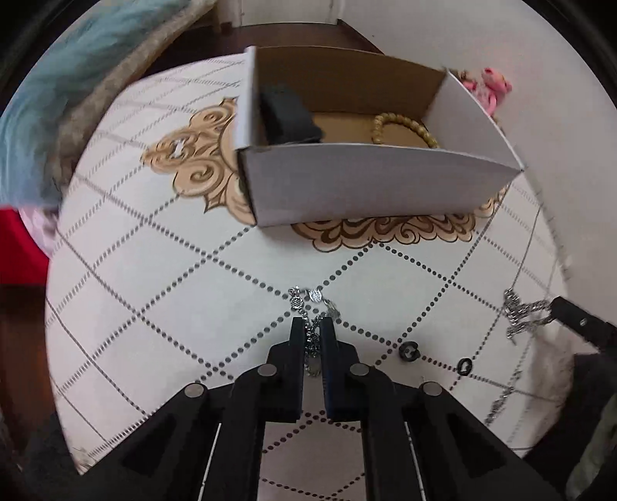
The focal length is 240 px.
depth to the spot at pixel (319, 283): 14 cm.
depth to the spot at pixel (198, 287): 13 cm.
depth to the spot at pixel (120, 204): 14 cm.
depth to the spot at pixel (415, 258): 15 cm.
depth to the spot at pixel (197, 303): 13 cm.
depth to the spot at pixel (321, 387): 12 cm.
